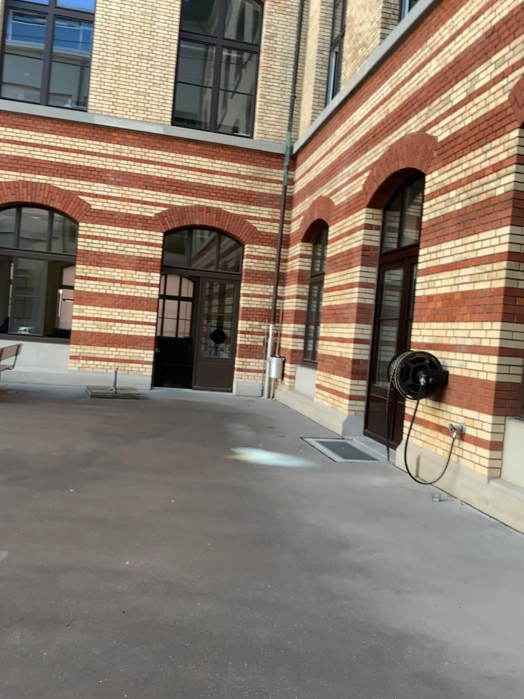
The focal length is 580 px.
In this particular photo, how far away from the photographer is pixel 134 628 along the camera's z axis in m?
2.60

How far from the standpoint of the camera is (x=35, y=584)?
9.69 feet

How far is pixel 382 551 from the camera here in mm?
3676

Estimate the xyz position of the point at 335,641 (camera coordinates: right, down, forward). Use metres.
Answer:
(0.32, 1.31, 2.58)

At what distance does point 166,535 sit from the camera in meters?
3.76

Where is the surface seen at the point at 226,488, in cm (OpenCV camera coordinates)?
(-31, 118, 486)

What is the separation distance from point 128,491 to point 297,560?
172 cm

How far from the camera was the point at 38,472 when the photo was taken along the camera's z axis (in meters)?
4.94

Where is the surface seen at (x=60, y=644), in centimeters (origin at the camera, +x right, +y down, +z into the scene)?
(-85, 125, 245)

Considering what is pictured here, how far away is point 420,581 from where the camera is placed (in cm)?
327

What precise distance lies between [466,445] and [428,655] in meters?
2.71

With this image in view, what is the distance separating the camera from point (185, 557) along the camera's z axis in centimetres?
343

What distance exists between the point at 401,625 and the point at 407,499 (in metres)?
2.06

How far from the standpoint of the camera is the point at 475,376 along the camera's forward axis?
16.4 feet

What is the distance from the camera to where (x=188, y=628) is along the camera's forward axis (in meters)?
2.63
